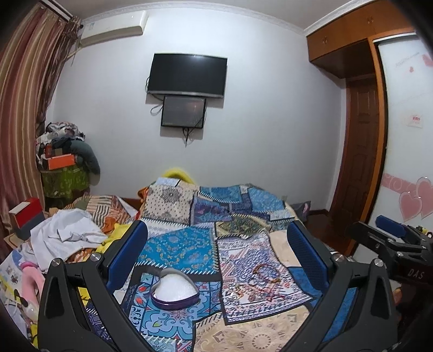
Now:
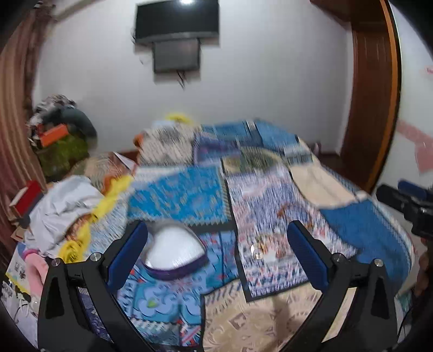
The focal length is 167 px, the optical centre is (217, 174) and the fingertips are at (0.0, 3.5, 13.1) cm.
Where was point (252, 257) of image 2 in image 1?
[231, 298]
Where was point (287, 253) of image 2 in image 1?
[257, 297]
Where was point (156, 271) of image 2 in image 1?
[160, 302]
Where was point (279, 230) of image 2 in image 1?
[253, 282]
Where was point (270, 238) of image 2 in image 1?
[246, 287]
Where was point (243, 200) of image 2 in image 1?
[229, 259]
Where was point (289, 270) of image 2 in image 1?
[257, 308]
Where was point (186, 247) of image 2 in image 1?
[183, 288]
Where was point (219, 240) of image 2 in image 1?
[208, 287]
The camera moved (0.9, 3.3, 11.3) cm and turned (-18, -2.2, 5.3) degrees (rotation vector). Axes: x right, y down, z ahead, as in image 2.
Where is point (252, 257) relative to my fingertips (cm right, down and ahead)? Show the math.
Match in image 1: (231, 298)
Lens distortion: too large to triangulate
Depth ≈ 20.7 cm
Right of the camera ≈ 4.9 cm
Down from the camera ≈ 11.4 cm
From the fingertips = (right, down, depth) - fingertips = (4.9, 11.4, 20.7) - (0.0, 3.5, 13.1) = (4.9, 7.9, 7.6) cm
Between the fingers? no
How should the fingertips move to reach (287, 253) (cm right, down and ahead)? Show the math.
Match in image 1: (257, 297)
Lens distortion: too large to triangulate
Depth ≈ 20.4 cm
Right of the camera ≈ 10.1 cm
Down from the camera ≈ 11.2 cm
From the fingertips = (right, down, depth) - fingertips = (10.1, 11.2, 20.4) - (0.0, 3.5, 13.1) = (10.1, 7.7, 7.3) cm
Between the fingers? no
